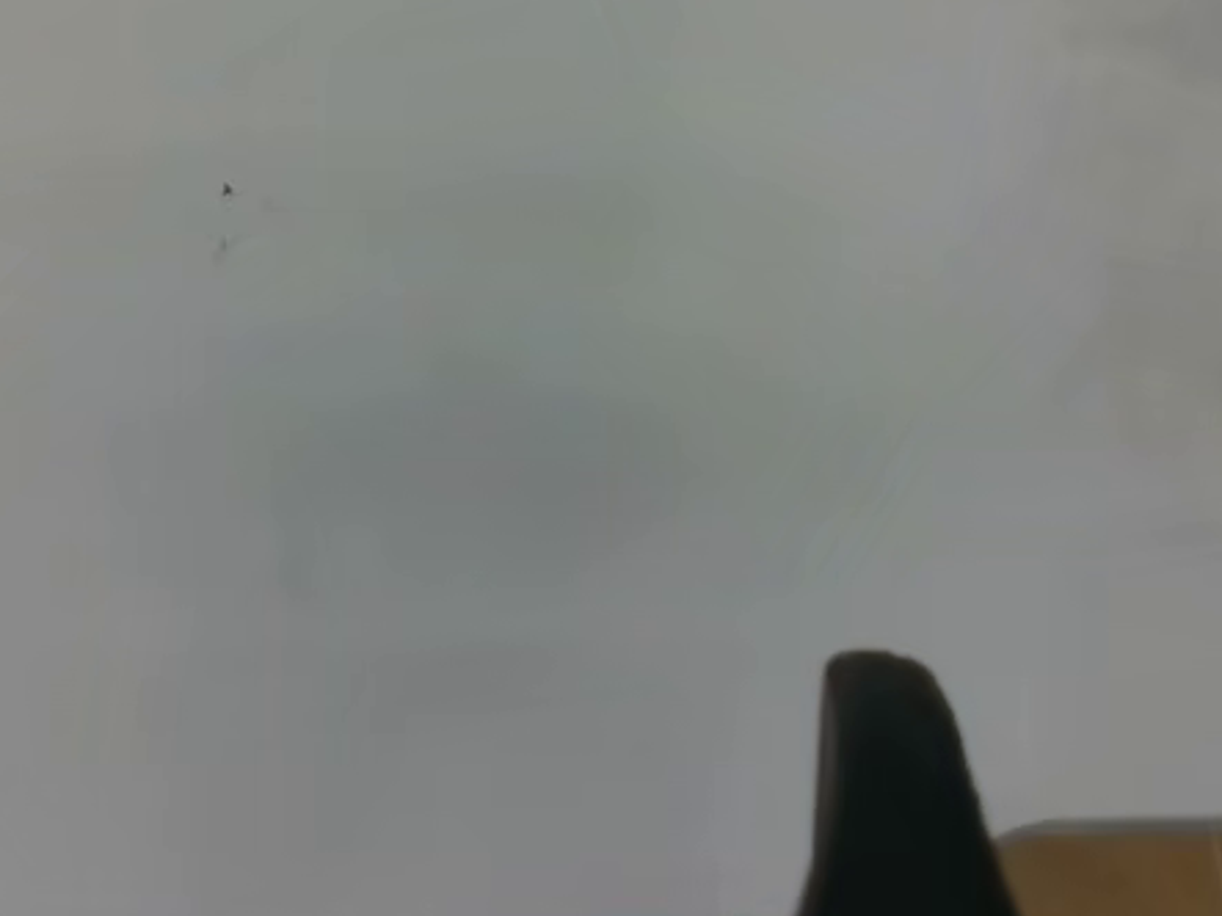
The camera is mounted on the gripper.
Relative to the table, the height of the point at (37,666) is 0.000 meters.
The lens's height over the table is 0.472 meters.
